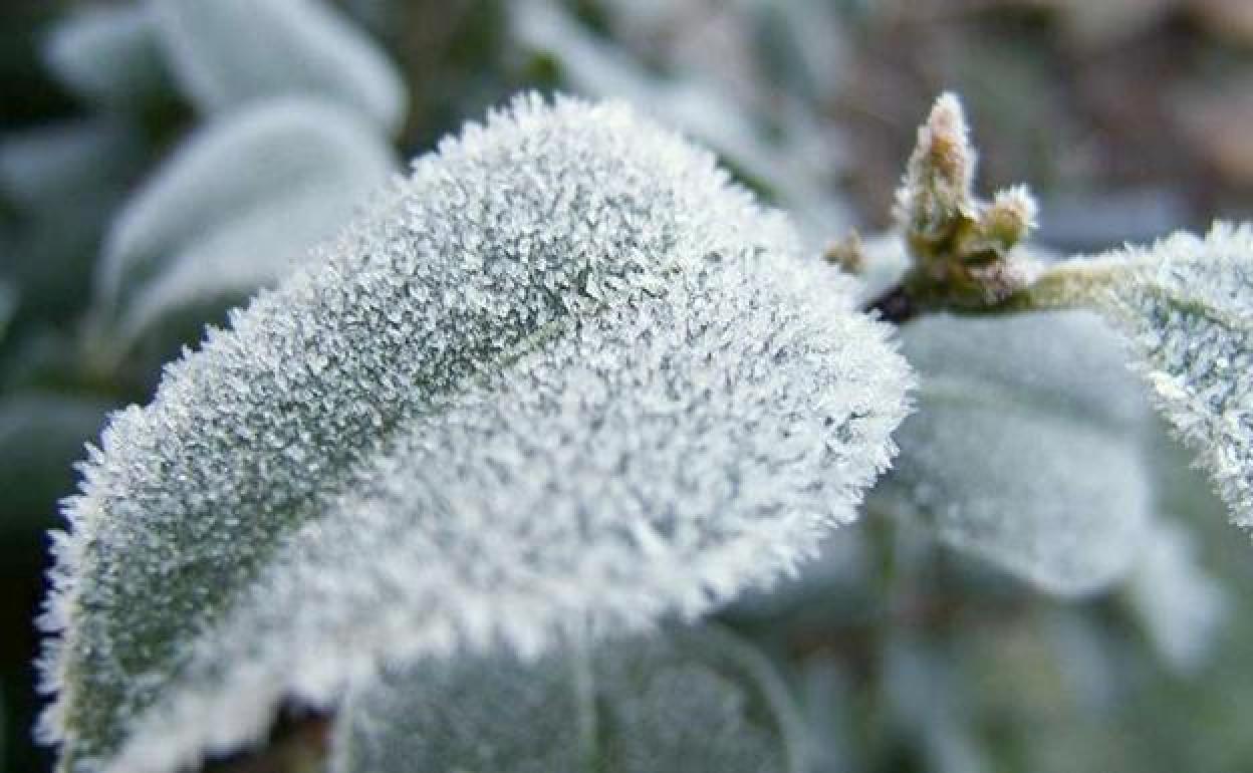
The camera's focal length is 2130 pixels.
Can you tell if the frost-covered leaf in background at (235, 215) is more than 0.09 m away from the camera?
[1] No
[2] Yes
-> 2
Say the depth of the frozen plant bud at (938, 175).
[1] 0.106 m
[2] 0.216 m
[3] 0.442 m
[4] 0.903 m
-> 1
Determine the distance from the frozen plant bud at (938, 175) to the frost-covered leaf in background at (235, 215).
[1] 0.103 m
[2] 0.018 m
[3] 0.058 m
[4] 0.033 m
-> 3
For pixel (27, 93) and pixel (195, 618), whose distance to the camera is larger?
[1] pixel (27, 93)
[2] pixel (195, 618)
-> 1
